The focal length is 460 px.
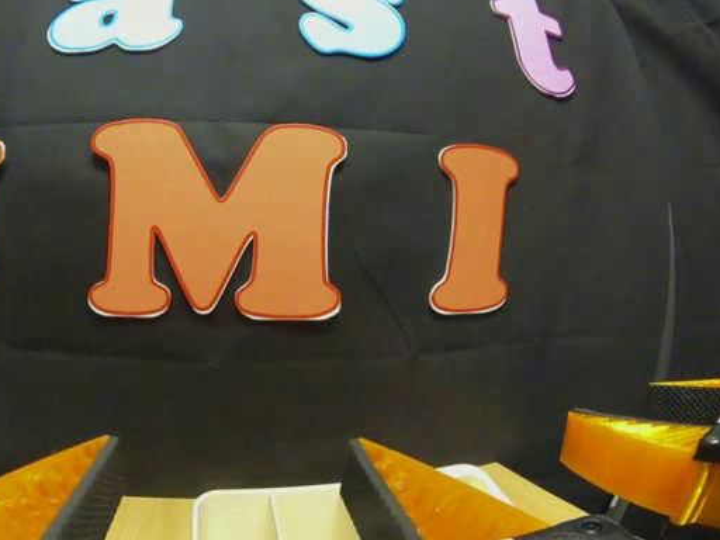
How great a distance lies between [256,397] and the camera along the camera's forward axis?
2.317ft

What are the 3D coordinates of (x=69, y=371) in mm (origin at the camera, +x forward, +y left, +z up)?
(601, 460, -196)

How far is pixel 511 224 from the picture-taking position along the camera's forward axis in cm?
80.5

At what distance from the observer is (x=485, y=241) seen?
2.573ft

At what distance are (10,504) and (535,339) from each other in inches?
35.61

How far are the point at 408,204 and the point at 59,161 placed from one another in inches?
22.47

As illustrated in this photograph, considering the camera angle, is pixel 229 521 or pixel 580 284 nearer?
pixel 229 521

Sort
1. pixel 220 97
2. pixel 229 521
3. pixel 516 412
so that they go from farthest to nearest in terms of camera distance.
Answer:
pixel 516 412 → pixel 220 97 → pixel 229 521

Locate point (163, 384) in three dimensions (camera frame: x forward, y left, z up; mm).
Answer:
(654, 308, -215)

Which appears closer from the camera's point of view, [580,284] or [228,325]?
[228,325]

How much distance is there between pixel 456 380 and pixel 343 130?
1.760 ft

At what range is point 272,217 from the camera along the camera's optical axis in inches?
26.22

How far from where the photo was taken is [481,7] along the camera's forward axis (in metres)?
0.789

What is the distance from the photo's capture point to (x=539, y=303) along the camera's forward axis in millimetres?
843

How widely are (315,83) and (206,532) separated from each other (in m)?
0.755

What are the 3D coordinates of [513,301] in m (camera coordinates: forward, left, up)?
(0.820, -0.296, -0.065)

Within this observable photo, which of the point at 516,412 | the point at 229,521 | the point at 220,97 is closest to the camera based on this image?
the point at 229,521

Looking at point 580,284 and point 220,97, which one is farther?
point 580,284

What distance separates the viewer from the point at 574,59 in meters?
0.867

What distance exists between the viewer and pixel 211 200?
0.635 metres

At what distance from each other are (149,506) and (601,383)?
102.5 cm

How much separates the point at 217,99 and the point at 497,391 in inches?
31.13

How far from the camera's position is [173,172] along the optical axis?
2.016ft
